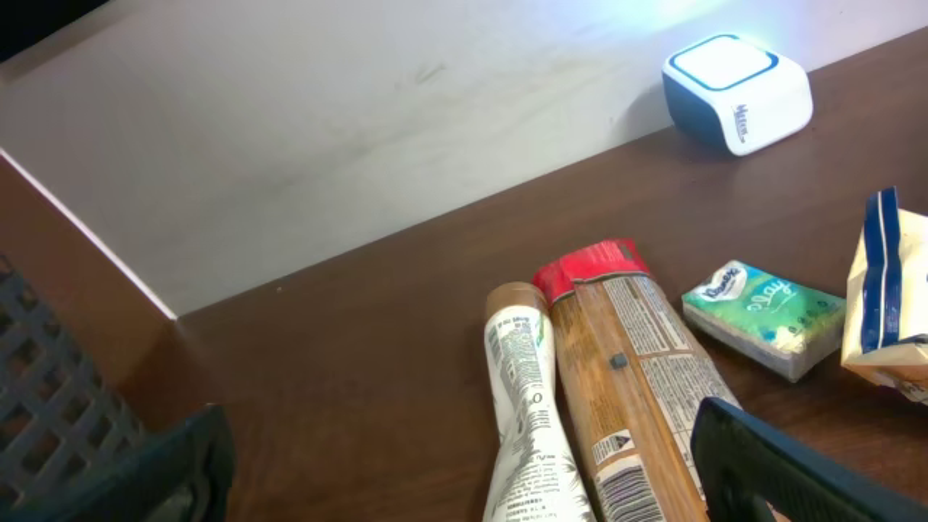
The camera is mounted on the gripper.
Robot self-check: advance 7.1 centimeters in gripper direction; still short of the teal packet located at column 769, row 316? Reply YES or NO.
YES

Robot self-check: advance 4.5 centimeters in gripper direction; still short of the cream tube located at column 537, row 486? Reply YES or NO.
YES

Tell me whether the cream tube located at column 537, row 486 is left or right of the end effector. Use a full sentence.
With respect to the fingers, the cream tube located at column 537, row 486 is located on the right.

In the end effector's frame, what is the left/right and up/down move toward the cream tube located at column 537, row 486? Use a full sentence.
The in-plane displacement from the gripper axis to the cream tube located at column 537, row 486 amounts to 3.3 centimeters to the right and 11.6 centimeters down.

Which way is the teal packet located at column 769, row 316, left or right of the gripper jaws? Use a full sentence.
The side of the gripper that the teal packet located at column 769, row 316 is on is the right.

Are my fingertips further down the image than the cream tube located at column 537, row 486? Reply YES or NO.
NO.

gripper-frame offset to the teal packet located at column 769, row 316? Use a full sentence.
Measured from the fingertips in the gripper's own frame, the teal packet located at column 769, row 316 lies 16.7 centimeters to the right, 6.8 centimeters down and 14.7 centimeters forward.

